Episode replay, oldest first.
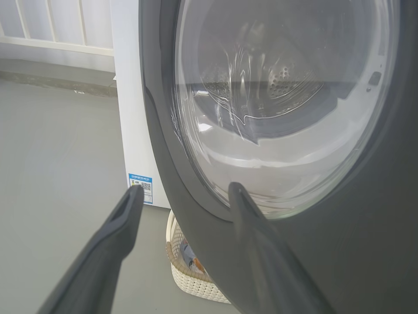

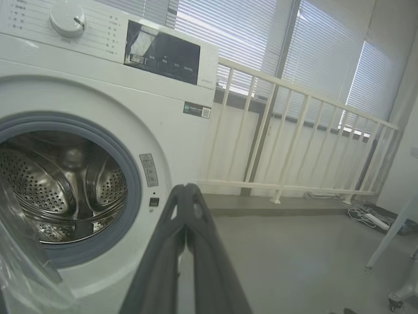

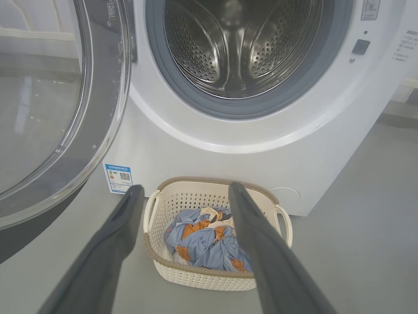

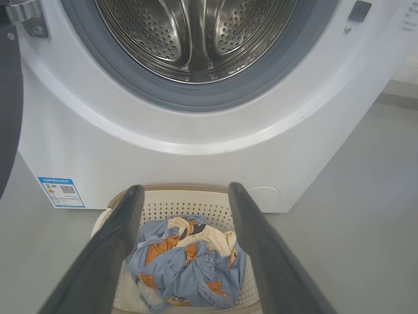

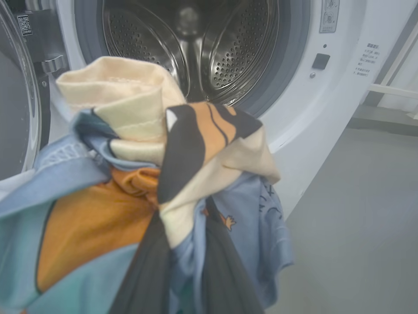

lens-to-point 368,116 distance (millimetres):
1282
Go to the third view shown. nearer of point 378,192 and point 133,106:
point 133,106
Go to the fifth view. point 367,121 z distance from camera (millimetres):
1275
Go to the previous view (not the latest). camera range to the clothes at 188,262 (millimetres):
379
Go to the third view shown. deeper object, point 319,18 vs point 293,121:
point 293,121
